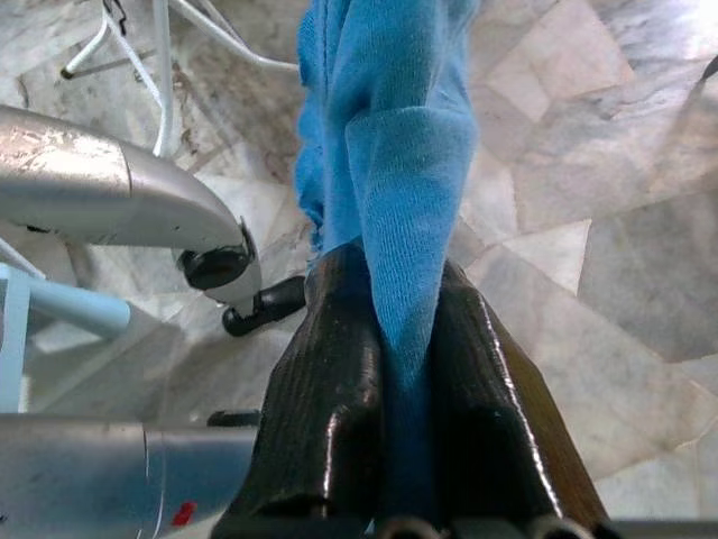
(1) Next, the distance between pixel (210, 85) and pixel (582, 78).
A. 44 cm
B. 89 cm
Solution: B
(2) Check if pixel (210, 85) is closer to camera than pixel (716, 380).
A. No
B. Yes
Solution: A
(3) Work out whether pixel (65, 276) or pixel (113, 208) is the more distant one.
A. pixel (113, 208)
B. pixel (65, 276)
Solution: B
